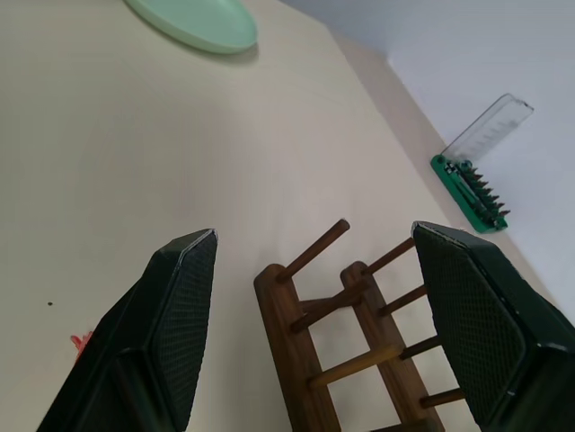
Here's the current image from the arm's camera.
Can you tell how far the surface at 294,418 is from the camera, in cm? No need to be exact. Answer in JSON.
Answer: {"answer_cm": 23}
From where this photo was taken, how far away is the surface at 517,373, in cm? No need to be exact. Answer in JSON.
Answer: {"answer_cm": 6}
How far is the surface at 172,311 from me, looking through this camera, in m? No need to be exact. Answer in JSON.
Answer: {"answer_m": 0.07}
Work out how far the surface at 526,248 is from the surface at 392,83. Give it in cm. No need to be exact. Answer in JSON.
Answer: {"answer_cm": 42}
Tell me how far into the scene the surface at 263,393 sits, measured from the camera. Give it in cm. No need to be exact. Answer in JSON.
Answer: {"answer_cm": 23}
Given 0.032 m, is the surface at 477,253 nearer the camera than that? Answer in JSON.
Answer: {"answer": false}
